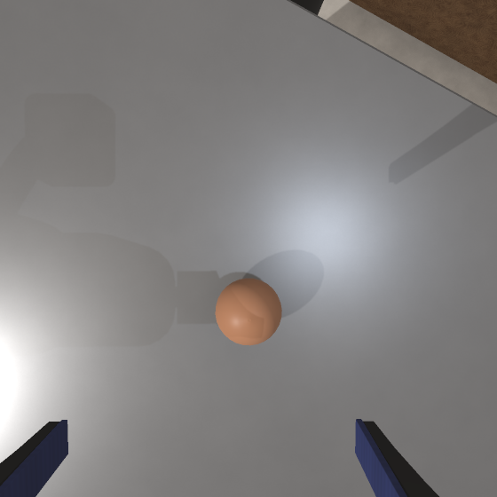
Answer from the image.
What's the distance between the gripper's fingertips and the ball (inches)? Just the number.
4.2
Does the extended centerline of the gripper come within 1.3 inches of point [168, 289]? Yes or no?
no
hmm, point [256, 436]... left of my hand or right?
right
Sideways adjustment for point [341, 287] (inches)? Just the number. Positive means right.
2.9
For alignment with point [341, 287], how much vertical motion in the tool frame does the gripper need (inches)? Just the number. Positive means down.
-1.0
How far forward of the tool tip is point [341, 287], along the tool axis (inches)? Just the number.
5.7
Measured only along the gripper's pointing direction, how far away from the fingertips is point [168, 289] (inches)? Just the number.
5.7
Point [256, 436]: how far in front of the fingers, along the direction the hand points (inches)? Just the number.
5.9
